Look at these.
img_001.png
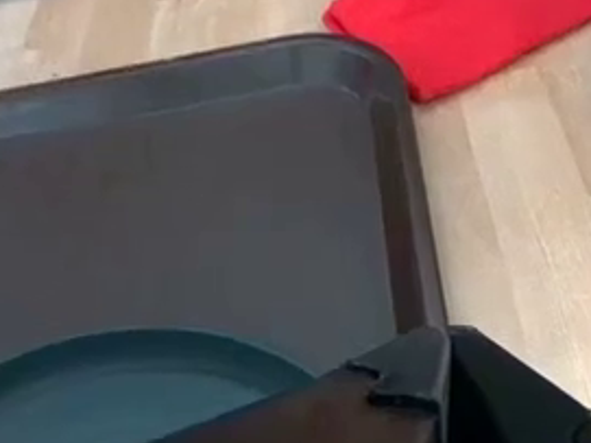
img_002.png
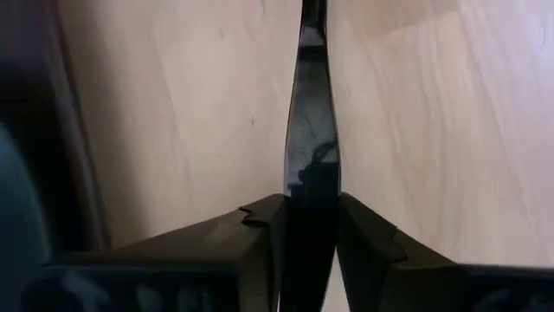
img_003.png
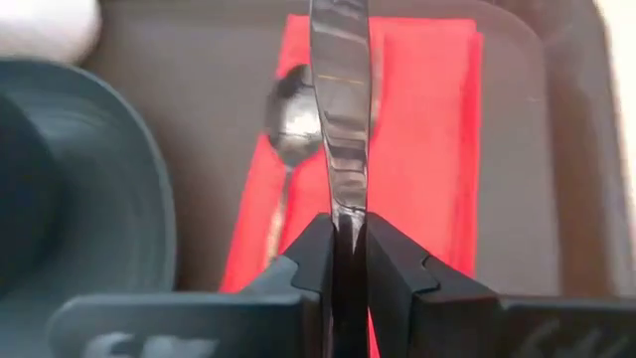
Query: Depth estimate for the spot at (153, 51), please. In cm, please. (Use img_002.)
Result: The camera is 14.2 cm from the spot at (153, 51).
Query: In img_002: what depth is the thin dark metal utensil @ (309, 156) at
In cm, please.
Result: Approximately 9.4 cm.
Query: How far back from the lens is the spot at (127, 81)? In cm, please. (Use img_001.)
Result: That's 43.1 cm.
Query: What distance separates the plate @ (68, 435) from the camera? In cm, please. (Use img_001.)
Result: The plate @ (68, 435) sits about 29.2 cm away.
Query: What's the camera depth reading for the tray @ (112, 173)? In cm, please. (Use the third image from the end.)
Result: I'd say 40.3 cm.
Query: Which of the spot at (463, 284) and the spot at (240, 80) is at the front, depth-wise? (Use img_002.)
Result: The spot at (463, 284) is closest.
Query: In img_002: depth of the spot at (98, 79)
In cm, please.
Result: The camera is 14.5 cm from the spot at (98, 79).
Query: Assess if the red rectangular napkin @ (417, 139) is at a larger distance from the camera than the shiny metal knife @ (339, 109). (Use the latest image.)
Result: yes
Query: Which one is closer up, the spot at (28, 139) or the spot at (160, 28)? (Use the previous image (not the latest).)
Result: The nearer one is the spot at (28, 139).
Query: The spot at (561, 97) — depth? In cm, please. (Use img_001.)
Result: Roughly 36.0 cm.
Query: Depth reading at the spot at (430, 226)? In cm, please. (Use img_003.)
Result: 15.8 cm.
